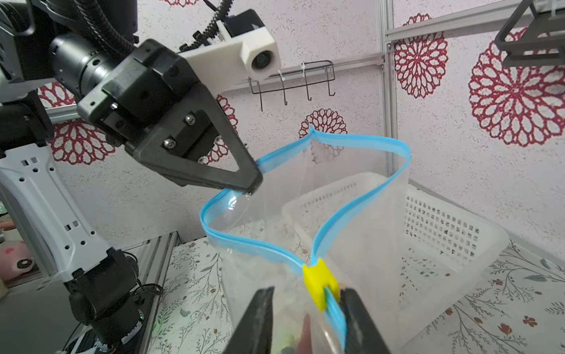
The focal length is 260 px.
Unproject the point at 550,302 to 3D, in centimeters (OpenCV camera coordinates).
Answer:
(41.6, 18.2, 37.7)

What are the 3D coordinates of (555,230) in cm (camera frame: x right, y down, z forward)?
(52.7, 9.6, 45.8)

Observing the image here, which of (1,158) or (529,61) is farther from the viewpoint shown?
(1,158)

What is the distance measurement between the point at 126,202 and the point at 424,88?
2.864 feet

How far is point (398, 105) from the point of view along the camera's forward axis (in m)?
0.81

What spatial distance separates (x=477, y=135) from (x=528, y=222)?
0.20 metres

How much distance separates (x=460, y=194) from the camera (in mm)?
652

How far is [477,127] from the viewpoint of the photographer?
558 mm

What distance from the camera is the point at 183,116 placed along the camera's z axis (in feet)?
0.61

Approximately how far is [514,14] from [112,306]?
801mm

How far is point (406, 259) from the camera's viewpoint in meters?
0.52

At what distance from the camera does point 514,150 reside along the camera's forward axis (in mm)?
491

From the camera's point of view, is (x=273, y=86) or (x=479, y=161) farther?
(x=273, y=86)

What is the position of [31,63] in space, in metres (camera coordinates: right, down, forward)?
(-0.207, -0.089, 0.230)

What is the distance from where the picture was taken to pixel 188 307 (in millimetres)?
538

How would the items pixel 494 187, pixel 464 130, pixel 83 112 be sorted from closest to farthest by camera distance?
pixel 83 112
pixel 494 187
pixel 464 130

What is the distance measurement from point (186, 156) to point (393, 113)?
0.79 m

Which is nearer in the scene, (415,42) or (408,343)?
(408,343)

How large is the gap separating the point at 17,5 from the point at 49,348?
0.56 m

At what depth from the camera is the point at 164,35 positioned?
25.41 inches

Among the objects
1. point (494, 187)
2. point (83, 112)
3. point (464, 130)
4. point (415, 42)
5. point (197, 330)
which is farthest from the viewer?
point (415, 42)

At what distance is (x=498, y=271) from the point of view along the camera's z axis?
445 mm

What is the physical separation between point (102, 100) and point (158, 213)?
67.4 cm
